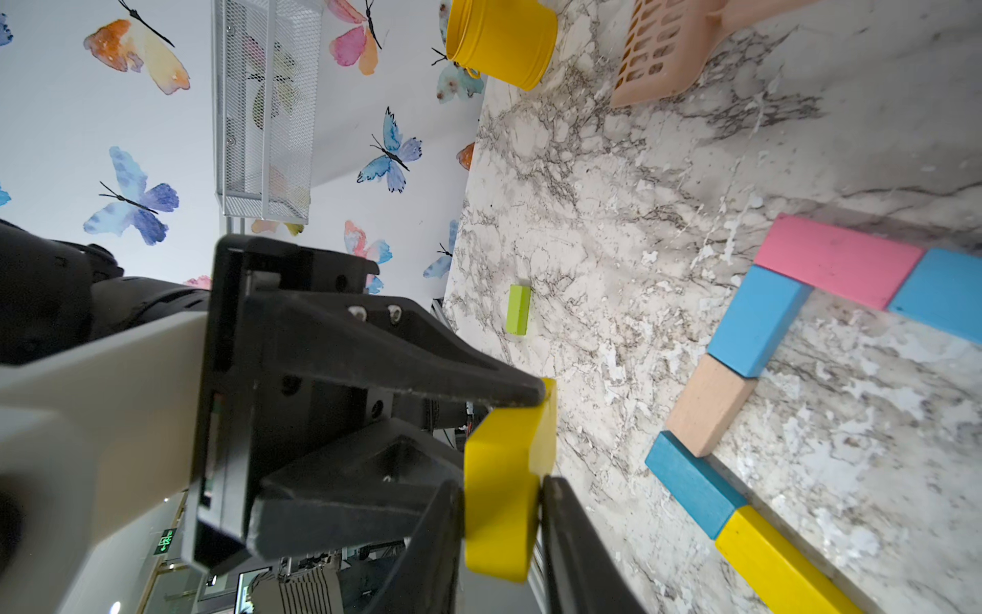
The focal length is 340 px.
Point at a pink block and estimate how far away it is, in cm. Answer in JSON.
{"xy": [850, 263], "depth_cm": 16.6}
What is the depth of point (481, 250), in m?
0.592
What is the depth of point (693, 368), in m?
0.248
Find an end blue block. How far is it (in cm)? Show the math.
Position in the image: (711, 500)
Opposite edges: (675, 498), (709, 465)
Apparent span = sqrt((709 - 675)^2 + (498 - 465)^2) = 47 px
Physical span: about 3.2 cm
Depth = focal length * physical span / apparent span = 340 * 3.2 / 47 = 23.1 cm
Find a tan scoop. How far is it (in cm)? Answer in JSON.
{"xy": [676, 30], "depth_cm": 25.6}
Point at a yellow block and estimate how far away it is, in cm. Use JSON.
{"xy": [509, 453], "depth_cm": 8.1}
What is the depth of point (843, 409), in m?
0.177
